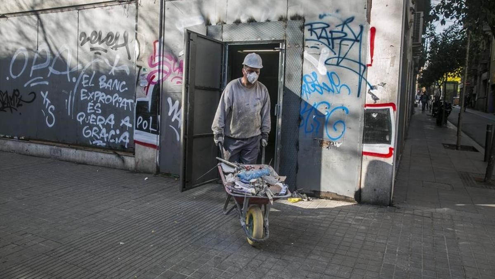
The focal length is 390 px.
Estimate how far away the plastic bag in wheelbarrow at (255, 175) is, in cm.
440.6
